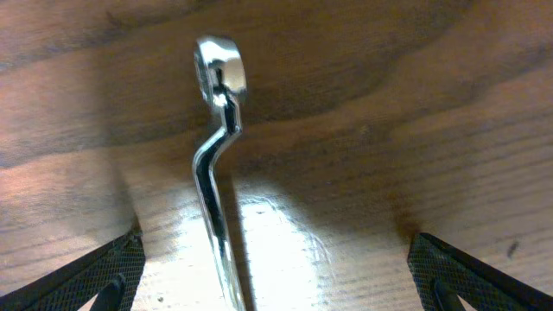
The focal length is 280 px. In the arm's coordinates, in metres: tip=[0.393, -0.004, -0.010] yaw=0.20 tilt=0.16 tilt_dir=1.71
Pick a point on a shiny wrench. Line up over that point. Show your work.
Shiny wrench: pixel (205, 163)
Where the gripper would land: (272, 253)
Error right in the image ≈ -0.021 m
Error up in the image ≈ 0.033 m
Image right, in the arm's axes = (cos(yaw), sin(yaw)) = (cos(0.20), sin(0.20)) = (0.980, 0.199)
Image up, in the arm's axes = (-sin(yaw), cos(yaw)) = (-0.199, 0.980)
Move = error right * image right + error up * image up = -0.021 * (0.980, 0.199) + 0.033 * (-0.199, 0.980) = (-0.027, 0.028) m
Goal = tip + move = (0.393, -0.004) + (-0.027, 0.028) = (0.366, 0.024) m
Distance to move = sqrt((-0.027)^2 + 0.028^2) = 0.039 m
Lined up already (within 0.02 m)? 0.039 >= 0.02, so no
